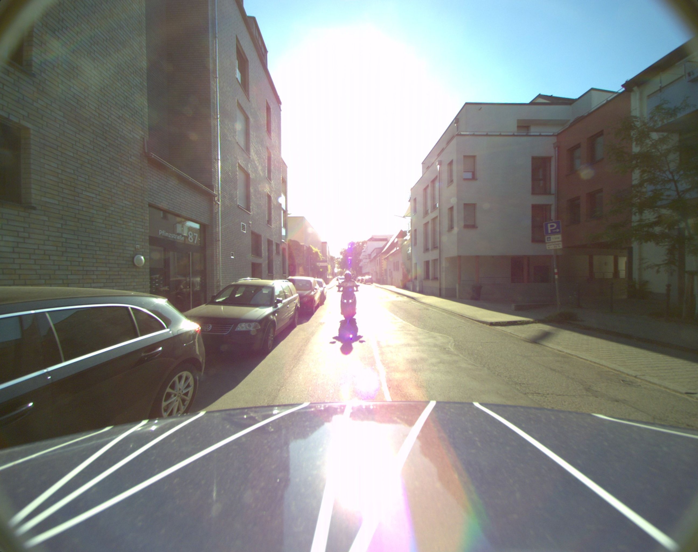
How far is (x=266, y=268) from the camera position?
48.6 ft

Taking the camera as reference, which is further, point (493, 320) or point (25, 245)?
point (493, 320)

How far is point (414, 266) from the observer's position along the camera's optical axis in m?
23.5

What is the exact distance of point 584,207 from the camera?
43.6 feet

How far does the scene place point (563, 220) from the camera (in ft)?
47.8

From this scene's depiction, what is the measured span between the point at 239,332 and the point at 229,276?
6.74 metres

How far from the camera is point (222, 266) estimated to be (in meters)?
9.70

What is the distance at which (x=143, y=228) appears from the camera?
5991 mm

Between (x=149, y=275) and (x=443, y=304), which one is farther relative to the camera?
(x=443, y=304)

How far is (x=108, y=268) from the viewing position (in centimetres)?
514

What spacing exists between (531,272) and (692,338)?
1219cm

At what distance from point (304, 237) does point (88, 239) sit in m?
26.4

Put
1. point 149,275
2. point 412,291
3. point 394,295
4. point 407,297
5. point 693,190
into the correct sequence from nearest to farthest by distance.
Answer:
point 149,275 → point 693,190 → point 407,297 → point 394,295 → point 412,291

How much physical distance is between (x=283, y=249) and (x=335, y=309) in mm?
10320

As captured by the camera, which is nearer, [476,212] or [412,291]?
[476,212]

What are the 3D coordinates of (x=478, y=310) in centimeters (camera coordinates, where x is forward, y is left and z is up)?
(1105, -579, -145)

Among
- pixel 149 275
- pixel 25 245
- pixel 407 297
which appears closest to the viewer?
pixel 25 245

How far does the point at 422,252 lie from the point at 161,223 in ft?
58.8

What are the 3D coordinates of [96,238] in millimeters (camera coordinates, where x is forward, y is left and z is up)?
(4895, 5069, 798)

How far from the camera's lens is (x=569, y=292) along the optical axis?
49.9 feet

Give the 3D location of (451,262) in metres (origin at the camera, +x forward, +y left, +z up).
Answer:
(16.57, -6.81, 1.10)

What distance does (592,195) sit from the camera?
13.1 m

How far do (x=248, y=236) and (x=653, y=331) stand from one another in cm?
1466
